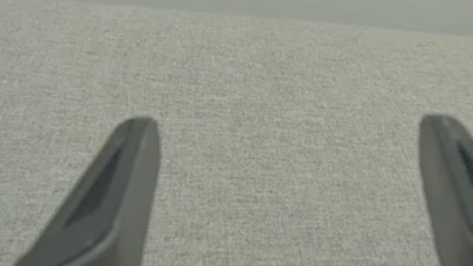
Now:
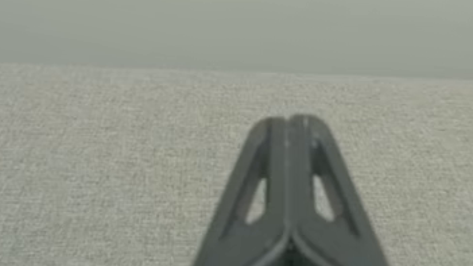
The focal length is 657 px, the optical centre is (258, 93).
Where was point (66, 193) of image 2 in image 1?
[49, 108]
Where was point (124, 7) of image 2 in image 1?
out of view
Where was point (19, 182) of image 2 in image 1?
[2, 96]
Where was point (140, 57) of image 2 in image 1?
[118, 4]
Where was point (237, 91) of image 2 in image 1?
[219, 26]
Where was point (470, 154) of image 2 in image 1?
[444, 94]
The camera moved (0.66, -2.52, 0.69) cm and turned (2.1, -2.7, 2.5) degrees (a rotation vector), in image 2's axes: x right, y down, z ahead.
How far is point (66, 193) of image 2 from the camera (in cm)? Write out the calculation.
Match in image 1: (49, 108)
Lens distortion: small
With the camera's turn undone = (49, 108) rotated by (-2.1, 2.7, -2.5) degrees = (84, 140)
Shift in y = 140 - 193 = -53 px
Pixels from centre = 140 - 93 = 47 px
Depth = (focal length · move down - pixels from centre · move ahead) / shift = (657 · (-2.52) - 47 · 0.69) / (-53) = (-1655.64 - 32.43) / (-53) = -1688.07 / (-53) = 31.9 cm
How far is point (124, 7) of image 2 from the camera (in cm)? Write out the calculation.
Match in image 1: out of view, so can't triangulate
Depth by eye ≈ 67.1 cm
